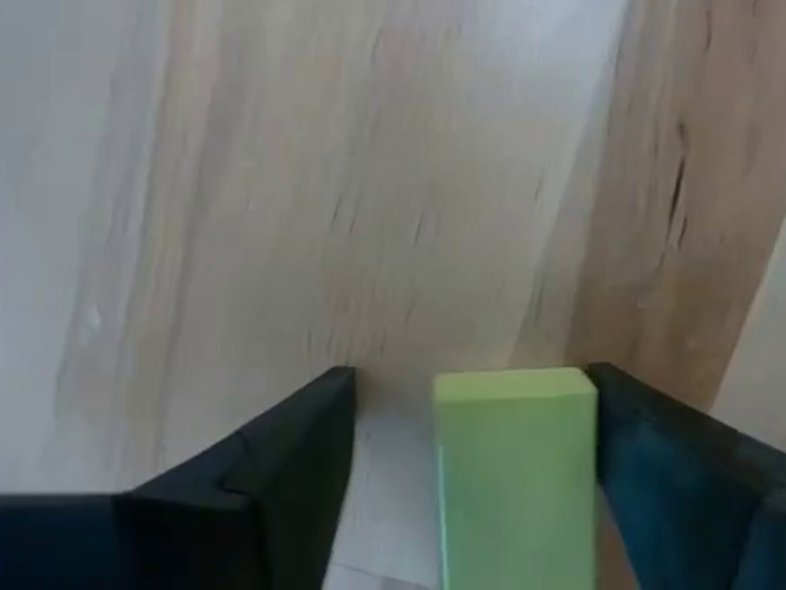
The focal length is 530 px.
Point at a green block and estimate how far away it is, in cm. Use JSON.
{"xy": [513, 415], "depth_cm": 8.4}
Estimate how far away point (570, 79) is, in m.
0.090
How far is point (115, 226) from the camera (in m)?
0.093
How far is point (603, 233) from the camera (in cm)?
9.6
